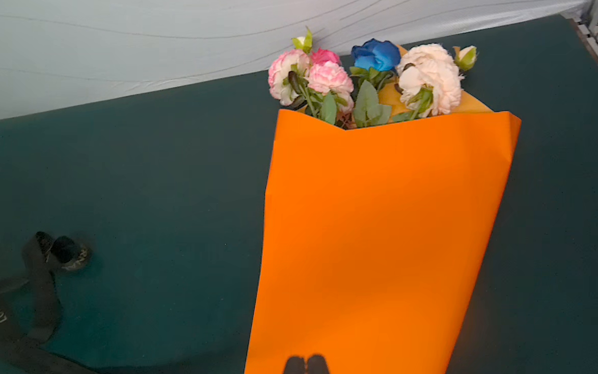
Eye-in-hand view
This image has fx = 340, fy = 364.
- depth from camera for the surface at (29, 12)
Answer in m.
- approx. 0.560 metres
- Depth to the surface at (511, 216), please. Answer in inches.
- approx. 14.9 inches
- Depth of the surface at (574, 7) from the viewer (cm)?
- approx. 51.4 centimetres
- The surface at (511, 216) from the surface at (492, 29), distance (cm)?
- approx. 31.3 centimetres
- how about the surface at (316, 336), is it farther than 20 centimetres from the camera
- yes
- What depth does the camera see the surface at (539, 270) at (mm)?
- approx. 343 millimetres
